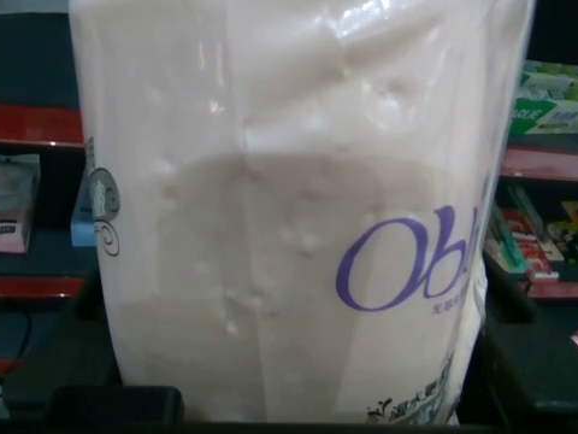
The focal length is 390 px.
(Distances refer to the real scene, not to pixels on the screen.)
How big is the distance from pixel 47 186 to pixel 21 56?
43.5cm

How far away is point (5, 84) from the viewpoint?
366 mm

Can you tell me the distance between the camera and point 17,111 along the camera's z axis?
1.178 feet

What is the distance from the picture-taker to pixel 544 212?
3.523ft

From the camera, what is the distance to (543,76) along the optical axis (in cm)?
54.9

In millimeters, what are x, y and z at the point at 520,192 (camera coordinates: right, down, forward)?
(604, -65, 1089)

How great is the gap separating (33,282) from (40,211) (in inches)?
5.56

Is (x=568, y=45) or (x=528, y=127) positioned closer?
(x=528, y=127)

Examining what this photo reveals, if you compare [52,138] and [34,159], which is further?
[34,159]

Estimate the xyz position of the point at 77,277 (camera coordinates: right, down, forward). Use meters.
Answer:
(-0.389, 0.112, 0.691)

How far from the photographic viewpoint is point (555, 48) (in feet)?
2.337

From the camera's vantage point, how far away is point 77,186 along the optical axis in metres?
0.779

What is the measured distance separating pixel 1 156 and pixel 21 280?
27.2 centimetres

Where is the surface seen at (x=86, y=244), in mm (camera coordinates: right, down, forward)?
(-385, 51, 715)

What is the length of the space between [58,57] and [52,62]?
0.035 ft

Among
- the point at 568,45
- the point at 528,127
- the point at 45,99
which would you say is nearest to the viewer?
the point at 45,99

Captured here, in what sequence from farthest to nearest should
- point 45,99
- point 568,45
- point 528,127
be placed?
point 568,45, point 528,127, point 45,99

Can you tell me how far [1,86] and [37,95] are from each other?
0.037 metres

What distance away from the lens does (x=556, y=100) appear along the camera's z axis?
51.2 cm

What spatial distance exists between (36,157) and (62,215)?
140 millimetres

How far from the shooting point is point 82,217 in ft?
2.299

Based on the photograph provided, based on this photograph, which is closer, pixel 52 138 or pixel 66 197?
pixel 52 138

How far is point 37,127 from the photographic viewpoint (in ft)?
1.216
